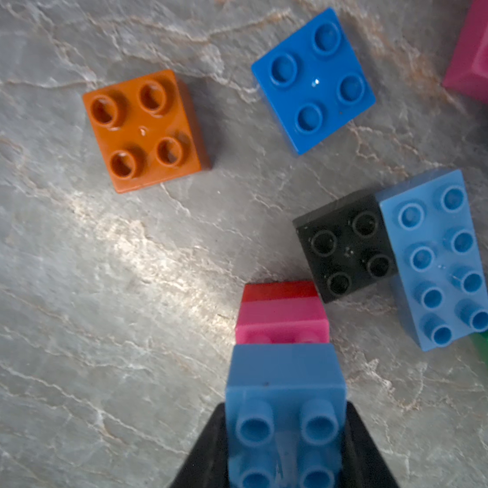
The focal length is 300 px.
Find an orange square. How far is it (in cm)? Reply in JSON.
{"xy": [141, 112], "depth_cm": 9.8}
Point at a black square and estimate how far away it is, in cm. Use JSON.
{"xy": [344, 238], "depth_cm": 11.2}
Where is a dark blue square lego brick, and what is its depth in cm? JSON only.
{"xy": [311, 79], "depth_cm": 9.9}
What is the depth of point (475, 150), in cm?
12.5
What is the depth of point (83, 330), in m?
0.137
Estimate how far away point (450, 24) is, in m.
0.114
